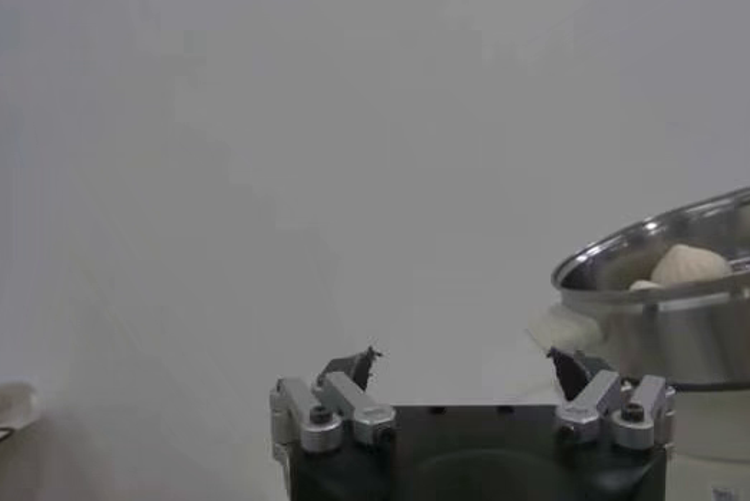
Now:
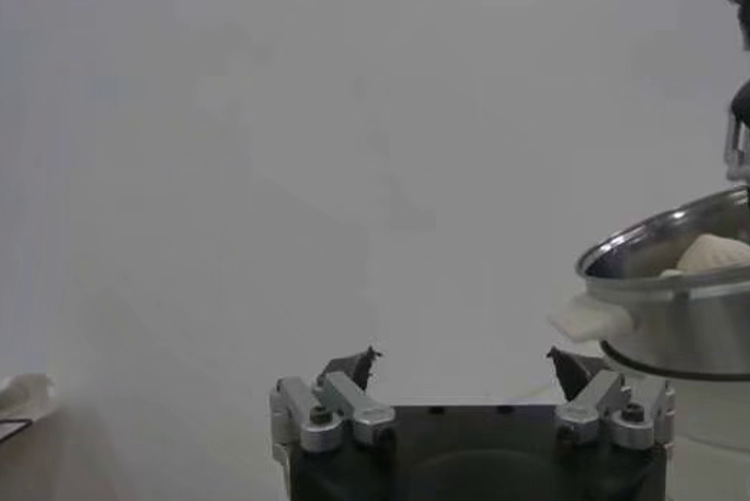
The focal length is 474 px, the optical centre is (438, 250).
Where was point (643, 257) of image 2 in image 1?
[616, 268]
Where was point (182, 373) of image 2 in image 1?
[168, 380]
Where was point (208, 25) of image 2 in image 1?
[193, 33]
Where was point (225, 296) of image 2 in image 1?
[211, 303]
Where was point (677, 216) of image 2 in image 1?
[651, 226]
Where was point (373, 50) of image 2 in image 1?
[358, 59]
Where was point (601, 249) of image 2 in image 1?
[577, 259]
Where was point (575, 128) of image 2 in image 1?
[558, 136]
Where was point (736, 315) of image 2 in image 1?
[701, 327]
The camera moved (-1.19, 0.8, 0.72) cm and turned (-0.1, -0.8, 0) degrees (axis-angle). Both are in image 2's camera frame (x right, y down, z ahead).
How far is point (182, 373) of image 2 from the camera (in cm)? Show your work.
In image 1: (168, 380)
Lens distortion: small
Without the rotation = (168, 380) rotated by (0.1, 0.8, 0) degrees = (177, 378)
Disparity in x = 177 − 182 = -5 px, too small to triangulate
Depth by eye ≈ 61.9 cm
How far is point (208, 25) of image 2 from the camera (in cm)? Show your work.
In image 1: (193, 33)
Lens distortion: small
Without the rotation = (193, 33) rotated by (0.1, 0.8, 0) degrees = (201, 34)
Disparity in y = 34 − 25 = 9 px, too small to triangulate
Depth by eye ≈ 58.6 cm
